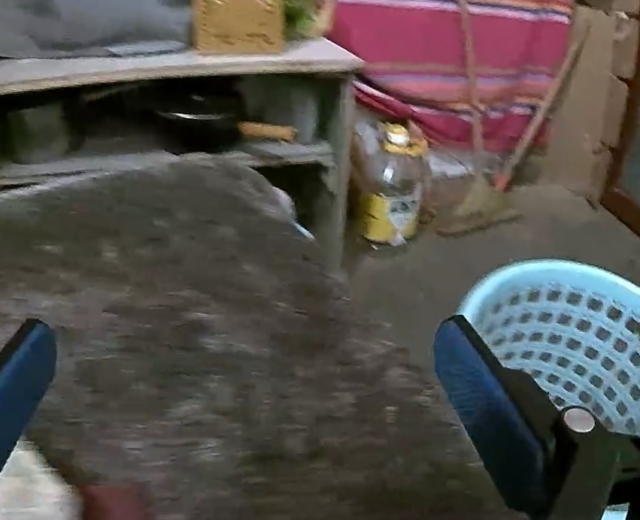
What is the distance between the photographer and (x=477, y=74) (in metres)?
1.316

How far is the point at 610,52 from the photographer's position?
1.313m

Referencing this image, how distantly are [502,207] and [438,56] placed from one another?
51.4 centimetres

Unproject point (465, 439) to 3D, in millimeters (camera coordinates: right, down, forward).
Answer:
(86, 104, 245)

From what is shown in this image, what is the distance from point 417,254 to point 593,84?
0.966 m

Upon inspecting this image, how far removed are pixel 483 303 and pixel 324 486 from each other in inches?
7.45

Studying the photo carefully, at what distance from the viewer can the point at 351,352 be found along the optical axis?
0.983 ft

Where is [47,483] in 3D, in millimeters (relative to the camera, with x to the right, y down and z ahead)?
(-117, 108, 168)

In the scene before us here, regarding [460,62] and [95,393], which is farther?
[460,62]

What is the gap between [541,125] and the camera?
1.478 m

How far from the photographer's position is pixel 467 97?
4.387ft

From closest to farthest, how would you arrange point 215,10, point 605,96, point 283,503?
point 283,503 < point 215,10 < point 605,96

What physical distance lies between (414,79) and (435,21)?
18.6 cm

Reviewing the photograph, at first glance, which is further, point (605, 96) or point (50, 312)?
point (605, 96)

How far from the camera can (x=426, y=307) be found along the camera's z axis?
1090 mm

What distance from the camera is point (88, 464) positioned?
8.48 inches

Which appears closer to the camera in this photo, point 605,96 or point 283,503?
point 283,503

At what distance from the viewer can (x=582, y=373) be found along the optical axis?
1.344 feet

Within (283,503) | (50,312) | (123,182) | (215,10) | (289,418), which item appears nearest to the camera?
(283,503)

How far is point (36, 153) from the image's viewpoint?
0.777 m

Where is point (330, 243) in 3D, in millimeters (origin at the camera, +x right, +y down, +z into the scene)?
(23, -36, 1002)

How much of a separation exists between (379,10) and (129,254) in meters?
1.075

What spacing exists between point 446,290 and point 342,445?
0.948 meters
